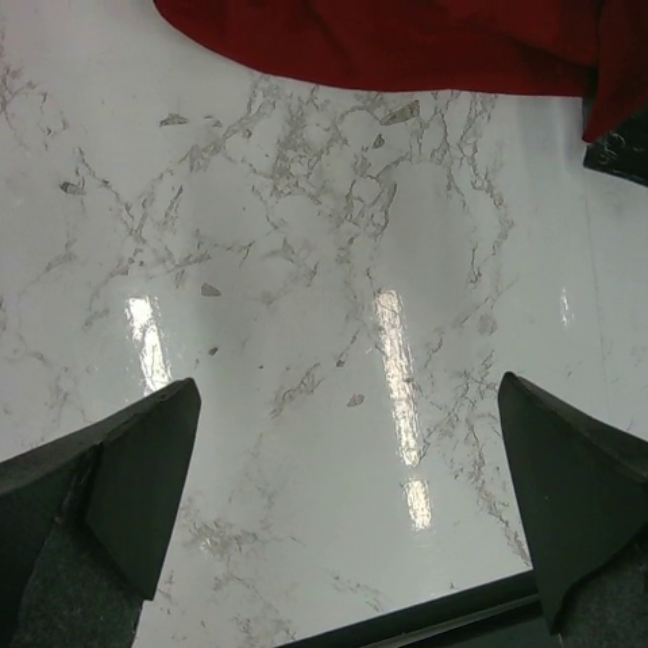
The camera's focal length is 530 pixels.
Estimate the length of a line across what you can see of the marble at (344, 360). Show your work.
Physical span: about 31.5 cm
Edge pixels: (344, 92), (344, 623)
Apparent span = 623 - 92 = 531 px
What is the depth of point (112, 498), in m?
0.097
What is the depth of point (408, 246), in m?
0.311
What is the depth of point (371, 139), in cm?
30.1
